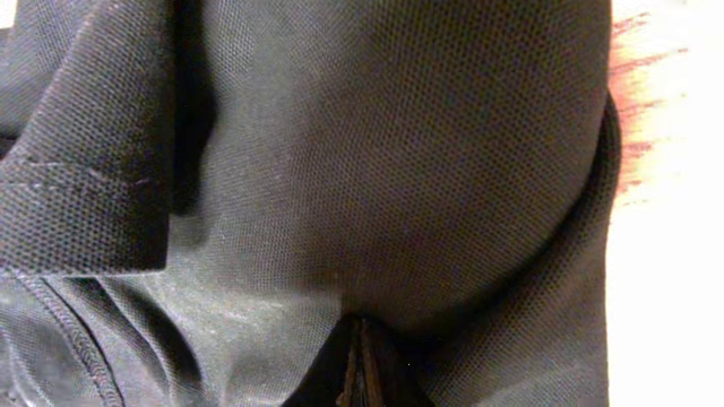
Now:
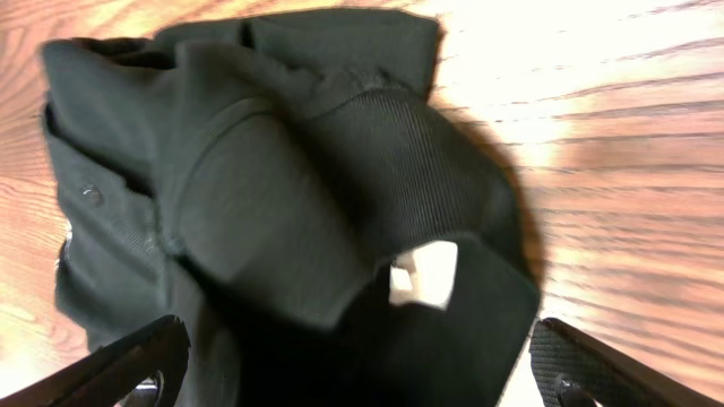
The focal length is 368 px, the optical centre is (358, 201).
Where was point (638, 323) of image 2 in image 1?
out of view
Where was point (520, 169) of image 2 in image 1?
out of view
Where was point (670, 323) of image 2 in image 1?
out of view
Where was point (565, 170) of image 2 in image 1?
out of view
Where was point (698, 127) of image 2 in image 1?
out of view
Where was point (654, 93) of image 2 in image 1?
out of view
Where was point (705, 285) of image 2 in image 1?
out of view
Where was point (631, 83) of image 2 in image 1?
out of view
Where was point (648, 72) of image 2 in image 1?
out of view
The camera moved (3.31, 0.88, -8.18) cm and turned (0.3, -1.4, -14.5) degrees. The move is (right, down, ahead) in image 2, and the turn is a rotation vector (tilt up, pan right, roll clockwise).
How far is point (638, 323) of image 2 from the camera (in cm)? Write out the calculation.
Match in image 1: out of view, so can't triangulate
Depth ~ 13.7 cm
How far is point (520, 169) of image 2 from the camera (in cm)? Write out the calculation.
Match in image 1: out of view, so can't triangulate
Depth ~ 14.2 cm
